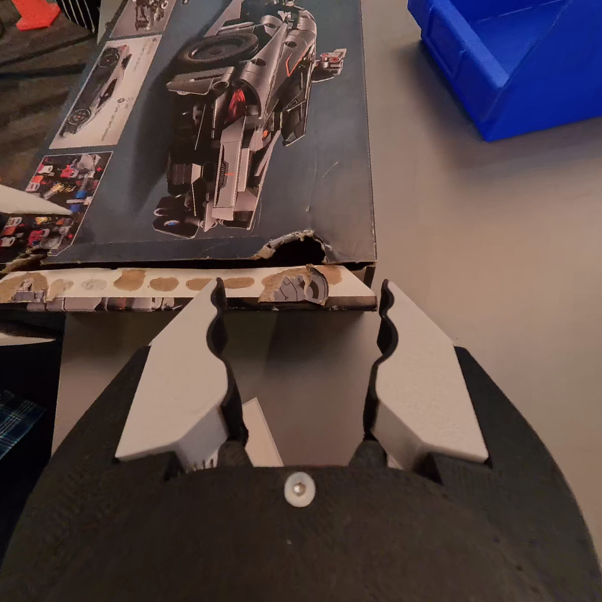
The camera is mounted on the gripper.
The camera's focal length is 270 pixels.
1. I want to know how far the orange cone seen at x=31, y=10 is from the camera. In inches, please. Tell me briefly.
Maybe 84.2 in.
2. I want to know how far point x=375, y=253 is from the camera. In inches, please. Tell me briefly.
Maybe 5.5 in.
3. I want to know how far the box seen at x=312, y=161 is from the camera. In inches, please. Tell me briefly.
Maybe 6.7 in.
